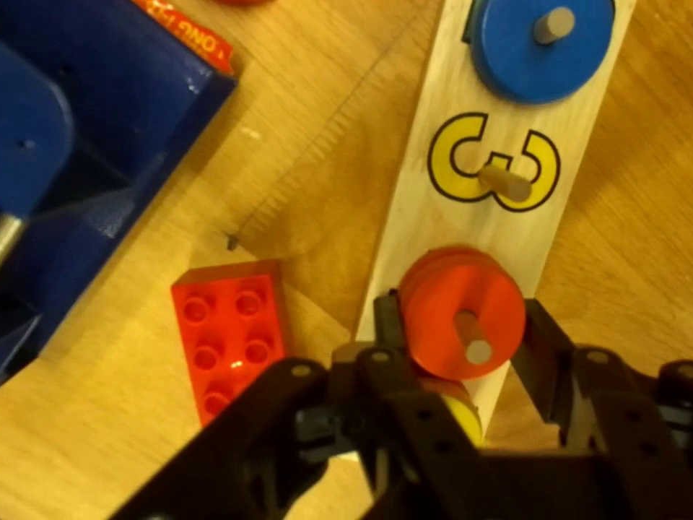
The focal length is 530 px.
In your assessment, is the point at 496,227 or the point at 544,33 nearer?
the point at 544,33

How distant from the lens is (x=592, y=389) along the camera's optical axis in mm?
107

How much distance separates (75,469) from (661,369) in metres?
0.201

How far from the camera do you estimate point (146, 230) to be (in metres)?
0.179

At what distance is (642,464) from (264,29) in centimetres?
14.9

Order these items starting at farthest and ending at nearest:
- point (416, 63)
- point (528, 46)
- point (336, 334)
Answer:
point (336, 334) → point (416, 63) → point (528, 46)

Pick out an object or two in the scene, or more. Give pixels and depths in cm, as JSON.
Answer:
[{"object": "peg", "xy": [478, 351], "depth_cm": 14.6}, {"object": "orange discs", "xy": [442, 314], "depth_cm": 15.5}]

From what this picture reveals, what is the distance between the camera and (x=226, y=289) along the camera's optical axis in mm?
163

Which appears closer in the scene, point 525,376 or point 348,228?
point 525,376

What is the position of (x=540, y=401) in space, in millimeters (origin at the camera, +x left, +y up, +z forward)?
(-52, -38, 142)

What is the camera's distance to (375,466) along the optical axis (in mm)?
112

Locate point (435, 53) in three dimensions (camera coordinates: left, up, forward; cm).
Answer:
(-2.6, 6.0, 15.3)

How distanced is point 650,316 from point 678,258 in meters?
0.022

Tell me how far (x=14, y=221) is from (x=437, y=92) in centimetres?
11.4

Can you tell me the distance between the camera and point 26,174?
0.309 ft

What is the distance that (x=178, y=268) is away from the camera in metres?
0.183

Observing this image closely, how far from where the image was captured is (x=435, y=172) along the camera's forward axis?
162 millimetres

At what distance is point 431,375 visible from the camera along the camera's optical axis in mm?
164
